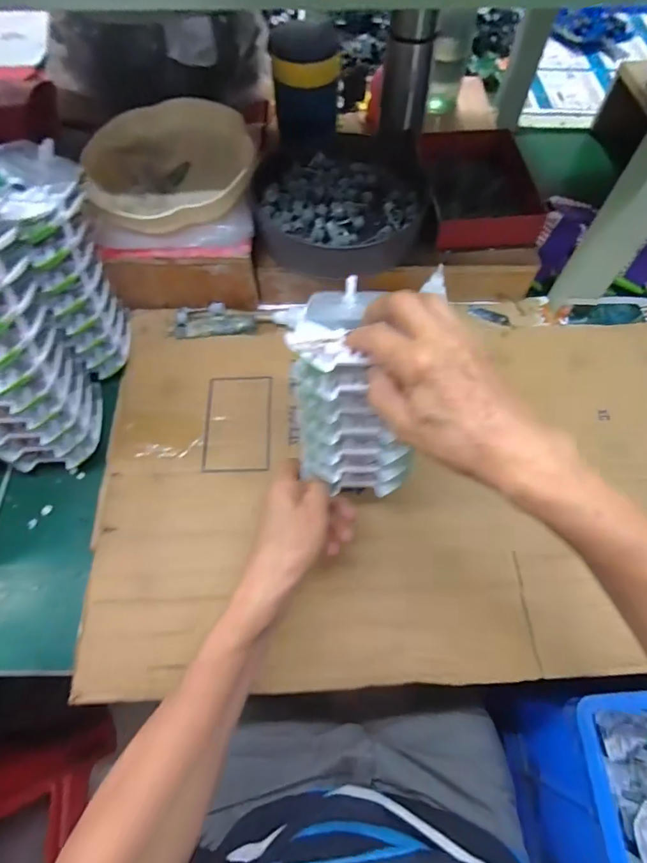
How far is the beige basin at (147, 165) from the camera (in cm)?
55.5
